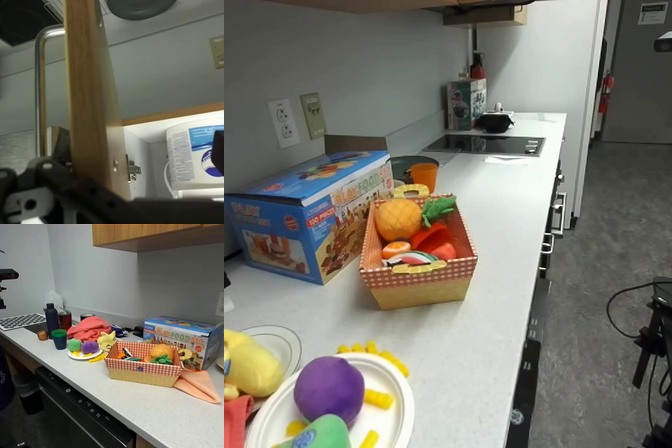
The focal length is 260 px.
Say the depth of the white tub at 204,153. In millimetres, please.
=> About 550 mm
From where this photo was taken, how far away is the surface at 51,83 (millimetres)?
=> About 1080 mm
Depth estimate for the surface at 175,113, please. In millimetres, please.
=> About 556 mm
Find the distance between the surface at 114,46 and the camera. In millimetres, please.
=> About 1010 mm
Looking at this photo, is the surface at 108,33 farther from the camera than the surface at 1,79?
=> Nope
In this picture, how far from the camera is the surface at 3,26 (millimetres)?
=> About 991 mm
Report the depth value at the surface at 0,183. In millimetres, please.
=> About 99 mm
